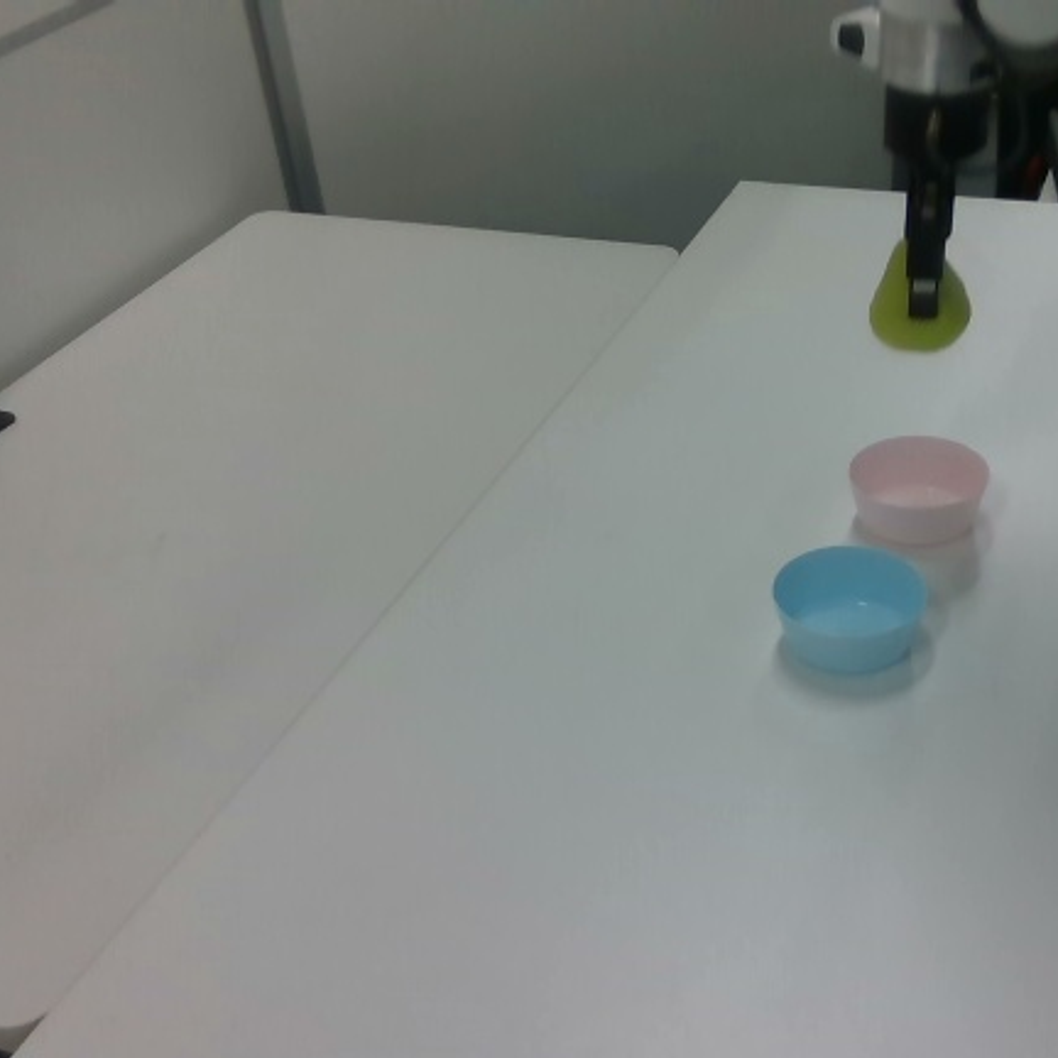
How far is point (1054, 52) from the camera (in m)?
0.898
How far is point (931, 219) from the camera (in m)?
1.059
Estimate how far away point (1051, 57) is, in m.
0.903
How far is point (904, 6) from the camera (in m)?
1.000
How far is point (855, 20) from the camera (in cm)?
106.1
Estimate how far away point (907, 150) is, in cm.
106.6
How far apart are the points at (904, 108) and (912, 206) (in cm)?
7.8
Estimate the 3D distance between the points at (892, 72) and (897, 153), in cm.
6.0
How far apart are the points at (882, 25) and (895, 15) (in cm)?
1.6
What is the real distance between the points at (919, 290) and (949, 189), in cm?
7.6
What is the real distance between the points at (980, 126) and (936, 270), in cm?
10.4
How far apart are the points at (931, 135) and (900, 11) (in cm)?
8.9
